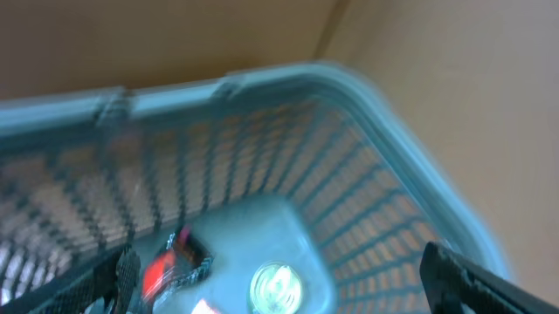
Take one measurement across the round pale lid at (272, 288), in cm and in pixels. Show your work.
Physical size ≈ 8.1 cm
Edges: (250, 288), (302, 288)
Size in the image = 302 - 250 = 52 px
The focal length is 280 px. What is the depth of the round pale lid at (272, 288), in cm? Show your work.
Depth = focal length × physical size / size in the image = 280 × 8.1 / 52 = 43.6 cm
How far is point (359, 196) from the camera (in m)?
0.381
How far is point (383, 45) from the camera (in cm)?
58.9
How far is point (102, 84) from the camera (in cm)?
41.4
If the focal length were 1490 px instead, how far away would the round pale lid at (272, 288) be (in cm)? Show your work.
Depth = focal length × physical size / size in the image = 1490 × 8.1 / 52 = 232.1 cm
